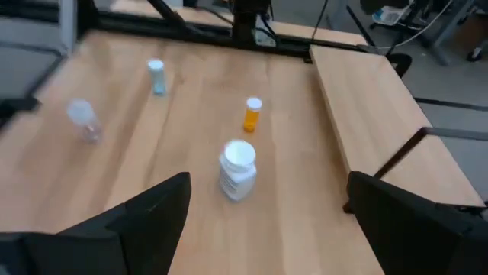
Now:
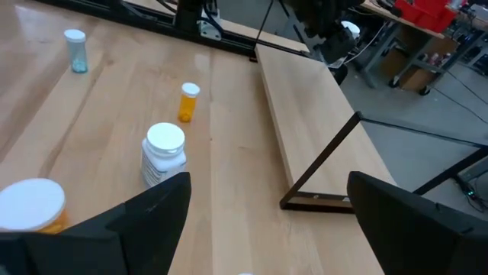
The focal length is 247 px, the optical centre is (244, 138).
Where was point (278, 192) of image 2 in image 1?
[341, 196]
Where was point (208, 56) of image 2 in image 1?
[264, 63]
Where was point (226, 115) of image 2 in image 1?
[286, 122]
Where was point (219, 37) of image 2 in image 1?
[273, 43]
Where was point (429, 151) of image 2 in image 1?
out of view
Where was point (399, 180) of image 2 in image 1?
[482, 170]
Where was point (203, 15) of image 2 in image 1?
[257, 25]
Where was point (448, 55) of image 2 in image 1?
out of view
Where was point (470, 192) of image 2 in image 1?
out of view
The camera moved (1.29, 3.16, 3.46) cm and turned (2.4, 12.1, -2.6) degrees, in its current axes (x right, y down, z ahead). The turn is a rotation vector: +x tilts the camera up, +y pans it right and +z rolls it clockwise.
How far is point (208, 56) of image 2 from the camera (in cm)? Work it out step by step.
Same point in image 1: (264, 63)
Lens distortion: small
Without the rotation = (264, 63) rotated by (-2.4, -12.1, 2.6) degrees = (215, 74)
Parallax in y = 74 - 56 = 18 px
Pixels from centre = 74 - 138 = -64 px
Depth = (focal length * move down - pixels from centre * move ahead) / parallax = (247 * 3.16 - (-64) * 3.46) / 18 = (780.52 - (-221.44)) / 18 = 1001.96 / 18 = 55.7 cm
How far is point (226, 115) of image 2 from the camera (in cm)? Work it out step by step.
Same point in image 1: (286, 122)
Lens distortion: small
Without the rotation = (286, 122) rotated by (-2.4, -12.1, 2.6) degrees = (234, 133)
Parallax in y = 133 - 115 = 18 px
Pixels from centre = 133 - 138 = -5 px
Depth = (focal length * move down - pixels from centre * move ahead) / parallax = (247 * 3.16 - (-5) * 3.46) / 18 = (780.52 - (-17.3)) / 18 = 797.82 / 18 = 44.3 cm
